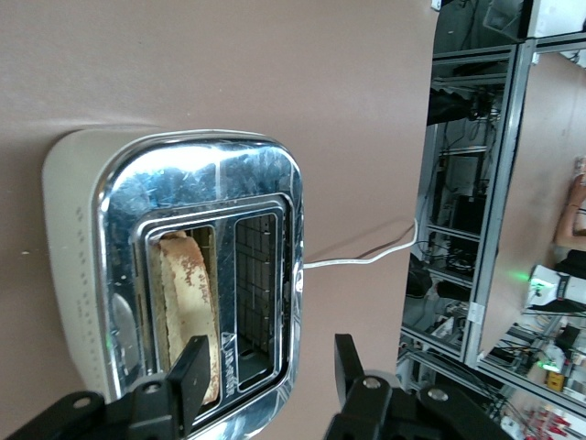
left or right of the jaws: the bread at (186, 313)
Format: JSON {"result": "left"}
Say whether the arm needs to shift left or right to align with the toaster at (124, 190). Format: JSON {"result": "left"}
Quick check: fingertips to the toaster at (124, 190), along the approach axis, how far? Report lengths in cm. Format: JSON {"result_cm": 2.9}
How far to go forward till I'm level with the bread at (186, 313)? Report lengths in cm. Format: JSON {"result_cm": 4.5}
